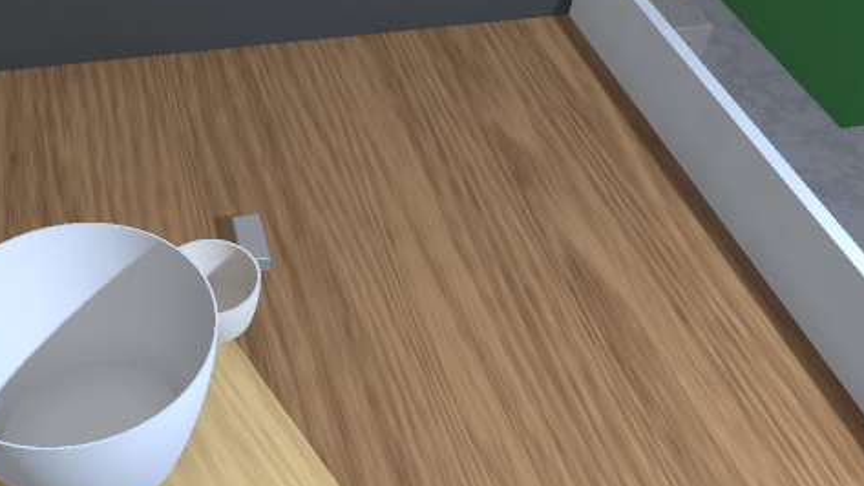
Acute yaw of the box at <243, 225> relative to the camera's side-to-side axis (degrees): 73
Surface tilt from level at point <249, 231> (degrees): 0
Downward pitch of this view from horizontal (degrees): 46
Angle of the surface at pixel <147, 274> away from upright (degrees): 10
